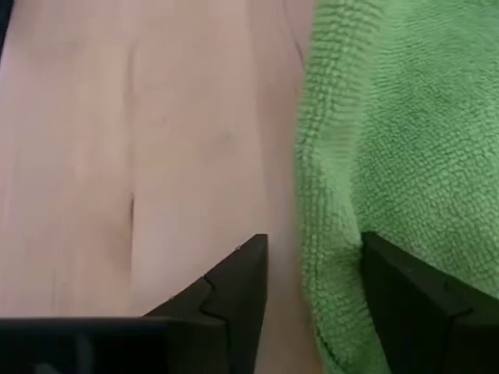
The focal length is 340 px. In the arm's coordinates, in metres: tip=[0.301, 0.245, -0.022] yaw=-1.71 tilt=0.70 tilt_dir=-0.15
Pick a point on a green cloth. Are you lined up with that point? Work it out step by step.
Green cloth: pixel (460, 150)
Where the gripper would land if it went straight down: (320, 246)
Offset right in the image ≈ 0.050 m
Offset up in the image ≈ 0.033 m
Image right, in the arm's axes = (cos(yaw), sin(yaw)) = (cos(-1.71), sin(-1.71)) = (-0.139, -0.990)
Image up, in the arm's axes = (-sin(yaw), cos(yaw)) = (0.990, -0.139)
Move = offset right · image right + offset up · image up = 0.050 · (-0.139, -0.990) + 0.033 · (0.990, -0.139) = (0.026, -0.054) m
Goal = tip + move = (0.301, 0.245) + (0.026, -0.054) = (0.327, 0.191) m
Distance to move = √(0.026² + (-0.054)²) = 0.060 m
Lined up (within 0.02 m)? 0.060 ≥ 0.02, so no
